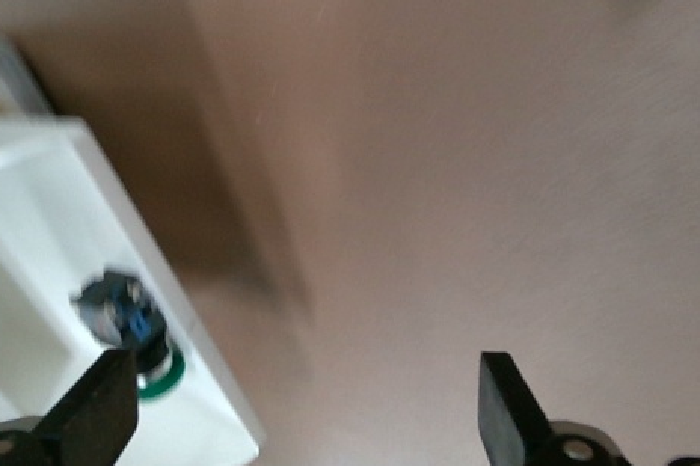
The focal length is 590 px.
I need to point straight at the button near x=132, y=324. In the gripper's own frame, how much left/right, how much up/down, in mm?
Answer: left by 115 mm and down by 48 mm
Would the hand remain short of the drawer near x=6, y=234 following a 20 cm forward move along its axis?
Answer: yes
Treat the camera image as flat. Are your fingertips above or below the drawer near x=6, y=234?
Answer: below
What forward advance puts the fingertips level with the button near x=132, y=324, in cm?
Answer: 17.4 cm
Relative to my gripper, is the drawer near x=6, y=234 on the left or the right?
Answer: left
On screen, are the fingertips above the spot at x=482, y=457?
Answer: yes
